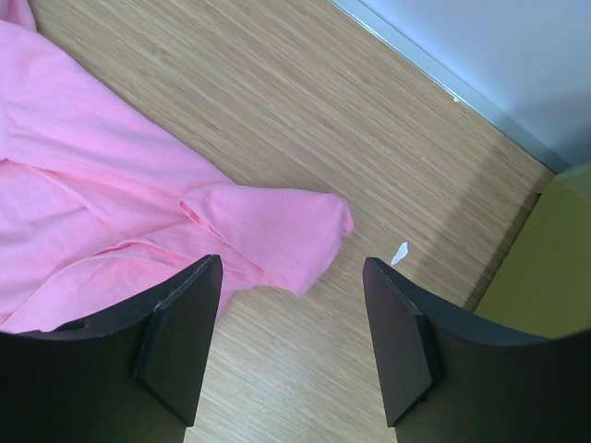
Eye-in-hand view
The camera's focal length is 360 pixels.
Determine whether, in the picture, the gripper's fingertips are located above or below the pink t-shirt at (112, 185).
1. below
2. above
1. below
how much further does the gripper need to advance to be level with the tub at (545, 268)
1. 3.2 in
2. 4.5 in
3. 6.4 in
1. 3.2 in
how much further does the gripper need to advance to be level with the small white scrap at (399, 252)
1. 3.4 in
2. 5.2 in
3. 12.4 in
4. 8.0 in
2. 5.2 in
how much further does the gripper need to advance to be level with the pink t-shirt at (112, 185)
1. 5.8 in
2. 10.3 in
1. 5.8 in
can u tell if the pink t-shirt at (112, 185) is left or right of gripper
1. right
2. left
2. left
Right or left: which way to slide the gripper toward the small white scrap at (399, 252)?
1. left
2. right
2. right
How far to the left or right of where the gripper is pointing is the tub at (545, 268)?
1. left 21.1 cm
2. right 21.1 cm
2. right 21.1 cm
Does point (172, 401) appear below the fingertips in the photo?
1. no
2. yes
2. yes
